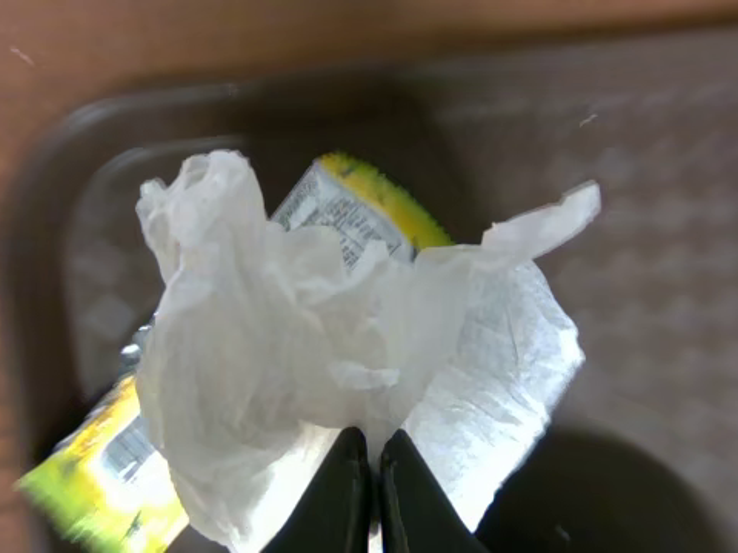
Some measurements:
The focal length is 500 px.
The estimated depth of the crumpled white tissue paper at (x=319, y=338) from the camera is 107 mm.
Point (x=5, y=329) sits 146 mm from the camera.
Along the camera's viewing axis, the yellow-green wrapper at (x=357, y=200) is 147 mm out.
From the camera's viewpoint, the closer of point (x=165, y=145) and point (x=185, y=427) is point (x=185, y=427).
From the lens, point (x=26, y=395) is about 145 mm away.
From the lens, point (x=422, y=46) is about 162 mm away.
